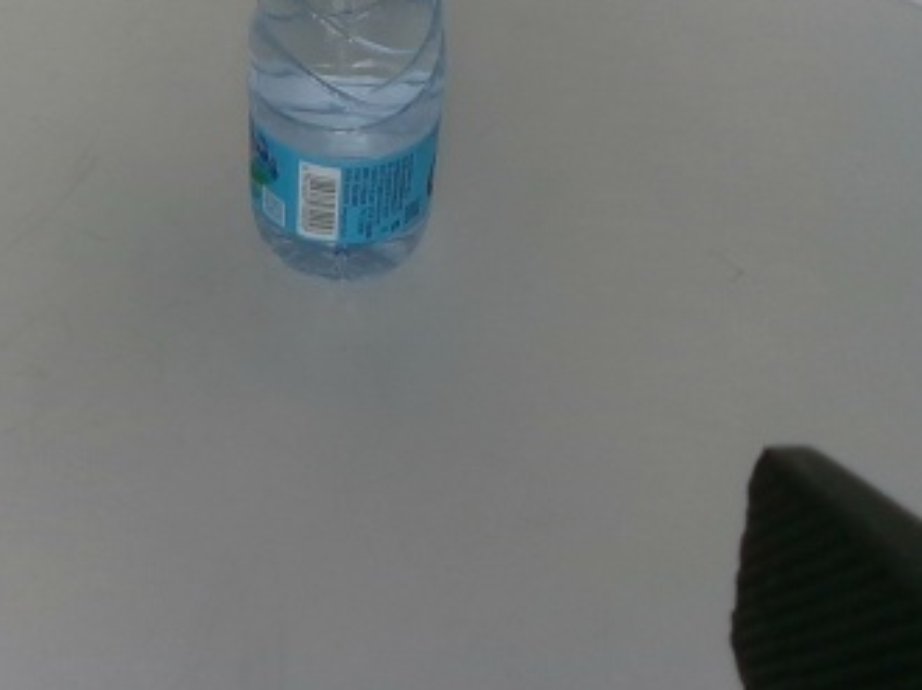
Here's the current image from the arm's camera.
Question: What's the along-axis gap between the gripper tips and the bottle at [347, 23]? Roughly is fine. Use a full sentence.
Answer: The forward offset of the bottle at [347, 23] from the gripper's fingertips along the gripper's pointing direction is 28 cm.

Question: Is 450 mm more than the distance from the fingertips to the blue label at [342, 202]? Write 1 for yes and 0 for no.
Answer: 1

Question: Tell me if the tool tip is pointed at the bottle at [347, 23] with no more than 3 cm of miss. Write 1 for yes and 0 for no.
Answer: 1

